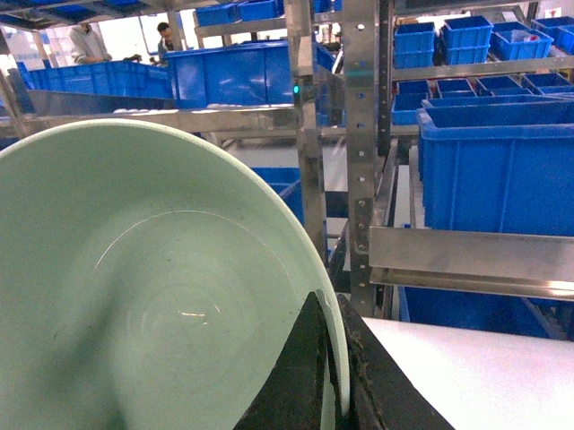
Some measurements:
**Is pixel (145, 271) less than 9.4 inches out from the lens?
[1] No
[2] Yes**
2

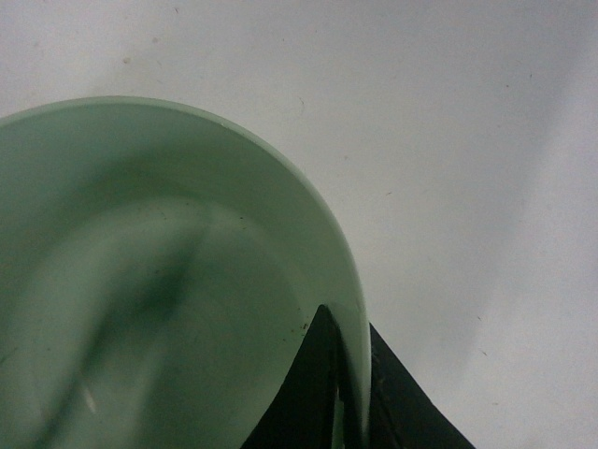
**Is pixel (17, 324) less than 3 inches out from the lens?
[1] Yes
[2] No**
2

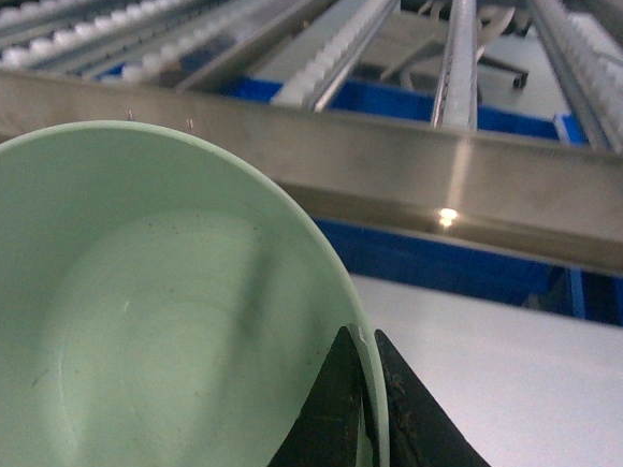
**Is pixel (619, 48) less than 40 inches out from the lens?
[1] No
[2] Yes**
2

